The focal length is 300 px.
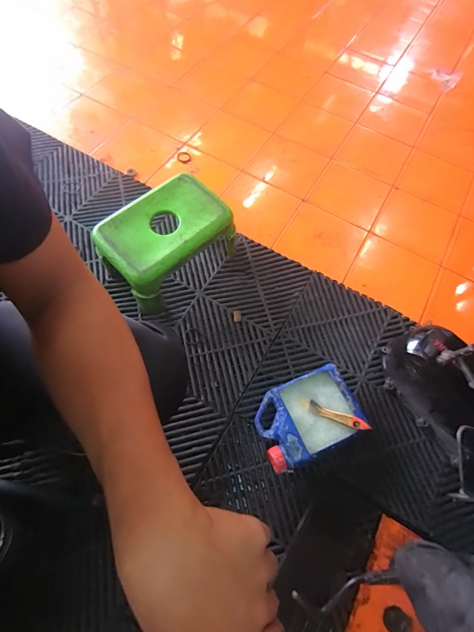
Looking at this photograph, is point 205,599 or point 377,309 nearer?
point 205,599

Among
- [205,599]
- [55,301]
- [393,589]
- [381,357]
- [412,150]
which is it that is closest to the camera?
[205,599]

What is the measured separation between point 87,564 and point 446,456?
66.3cm

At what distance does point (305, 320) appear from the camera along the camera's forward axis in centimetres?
69.1

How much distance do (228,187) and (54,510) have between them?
0.83 metres

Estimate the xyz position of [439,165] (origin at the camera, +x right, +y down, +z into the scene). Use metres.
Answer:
(0.641, -0.475, 0.944)

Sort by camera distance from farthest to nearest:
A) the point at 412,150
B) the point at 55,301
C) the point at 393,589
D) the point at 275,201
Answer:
1. the point at 412,150
2. the point at 275,201
3. the point at 393,589
4. the point at 55,301

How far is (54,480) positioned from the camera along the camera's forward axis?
547 mm

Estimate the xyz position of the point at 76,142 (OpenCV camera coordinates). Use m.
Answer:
(-0.454, -0.492, 0.845)

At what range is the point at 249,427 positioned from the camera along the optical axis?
1.949 ft

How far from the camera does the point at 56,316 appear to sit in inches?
9.53

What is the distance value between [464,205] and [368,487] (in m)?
0.91

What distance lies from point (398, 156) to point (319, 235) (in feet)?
1.61

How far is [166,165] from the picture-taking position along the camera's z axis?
863 mm

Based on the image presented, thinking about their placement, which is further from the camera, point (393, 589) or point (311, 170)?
point (311, 170)

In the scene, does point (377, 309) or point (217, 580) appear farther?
point (377, 309)

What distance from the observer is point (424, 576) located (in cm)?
36.5

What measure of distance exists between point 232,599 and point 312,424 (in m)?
0.40

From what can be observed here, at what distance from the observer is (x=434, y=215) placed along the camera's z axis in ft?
2.77

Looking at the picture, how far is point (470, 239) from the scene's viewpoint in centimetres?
82.4

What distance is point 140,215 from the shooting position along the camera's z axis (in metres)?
0.61

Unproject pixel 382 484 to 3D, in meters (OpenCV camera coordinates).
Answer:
(0.274, 0.318, 0.563)

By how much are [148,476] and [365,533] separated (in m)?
0.53
